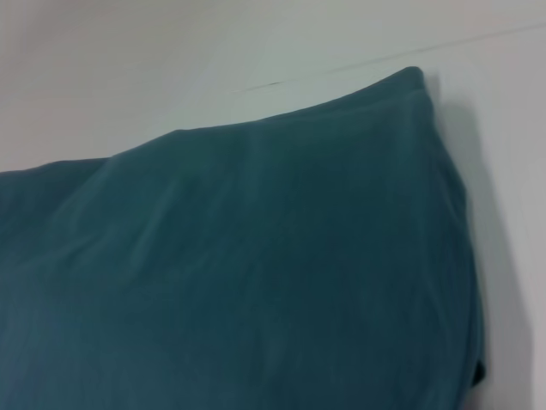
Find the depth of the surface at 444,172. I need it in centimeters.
27.8 cm.
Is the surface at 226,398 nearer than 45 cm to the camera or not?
Yes.
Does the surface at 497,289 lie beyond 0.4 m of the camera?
No.
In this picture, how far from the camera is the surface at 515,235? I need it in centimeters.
24.3 cm.
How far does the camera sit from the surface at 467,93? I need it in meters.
0.308 m.
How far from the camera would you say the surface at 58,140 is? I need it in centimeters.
49.9 cm.
